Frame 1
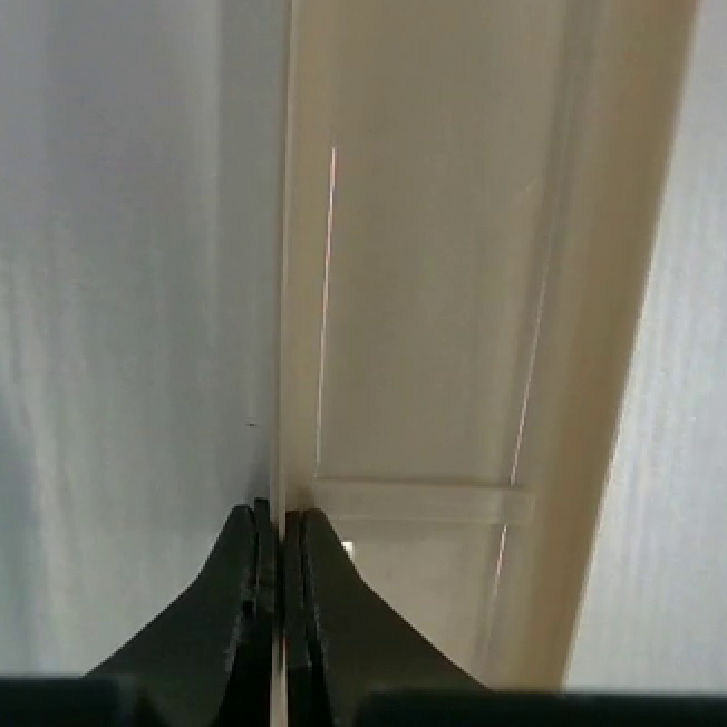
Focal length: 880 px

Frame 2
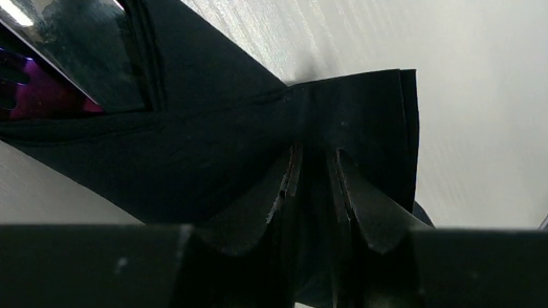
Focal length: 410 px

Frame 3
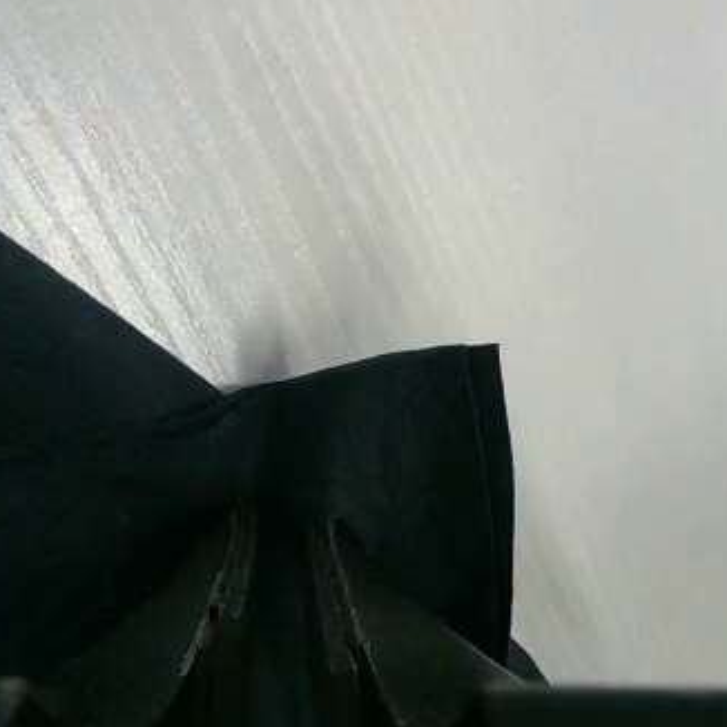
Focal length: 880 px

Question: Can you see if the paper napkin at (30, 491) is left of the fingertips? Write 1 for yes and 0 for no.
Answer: 1

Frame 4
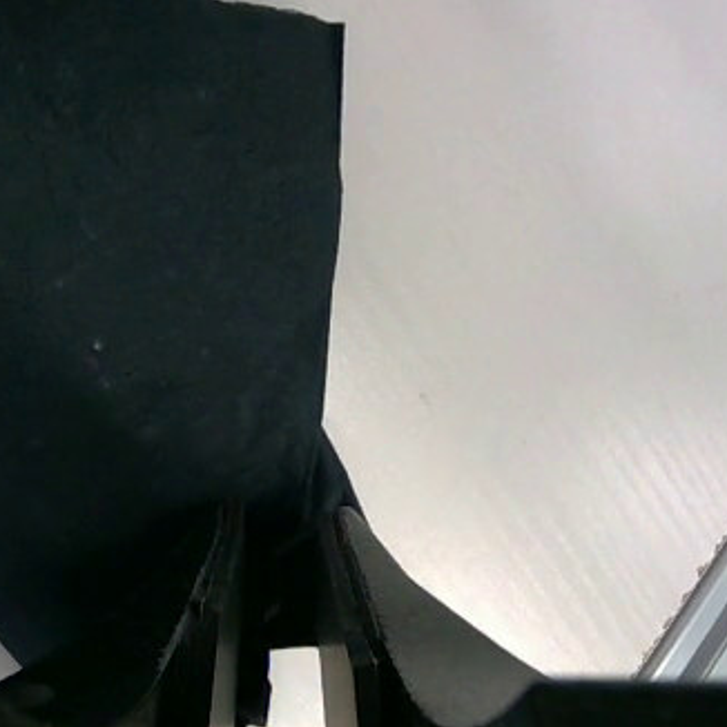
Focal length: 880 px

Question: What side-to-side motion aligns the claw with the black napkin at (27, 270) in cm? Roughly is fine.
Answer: 4 centimeters to the left.

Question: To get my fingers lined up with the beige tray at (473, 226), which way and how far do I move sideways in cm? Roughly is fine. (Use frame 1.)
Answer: 3 centimeters to the right.

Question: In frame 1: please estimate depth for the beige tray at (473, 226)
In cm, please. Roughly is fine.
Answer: Approximately 13 centimeters.

